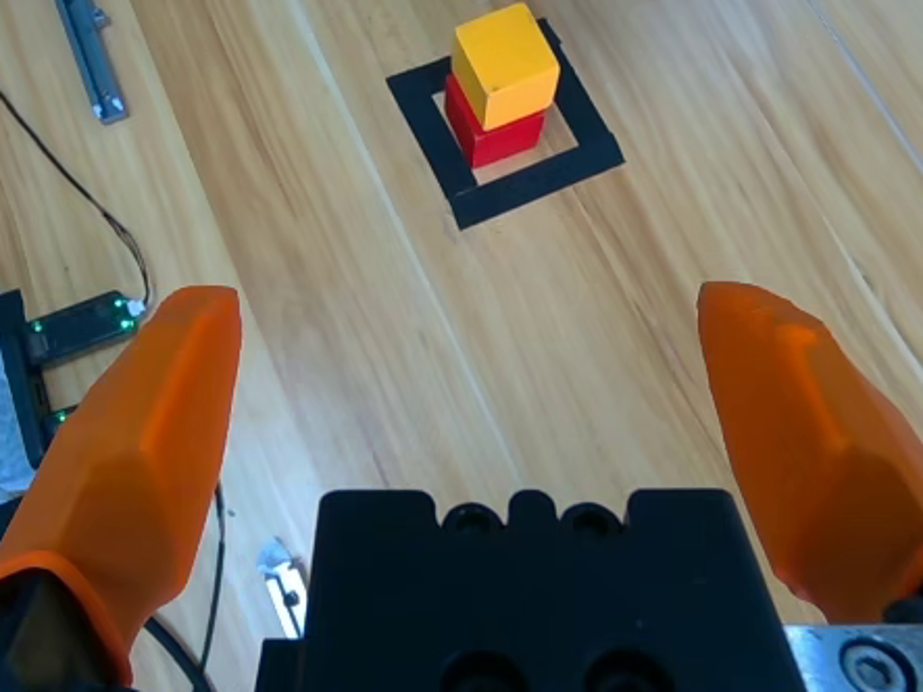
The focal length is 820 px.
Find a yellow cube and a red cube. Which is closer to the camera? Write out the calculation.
Yellow cube: pixel (507, 67), depth ≈ 38.8 cm
Red cube: pixel (484, 146), depth ≈ 43.7 cm
Depths: 38.8 < 43.7
Answer: yellow cube
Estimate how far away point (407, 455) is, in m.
0.412
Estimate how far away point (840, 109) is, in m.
0.473
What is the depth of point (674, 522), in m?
0.082
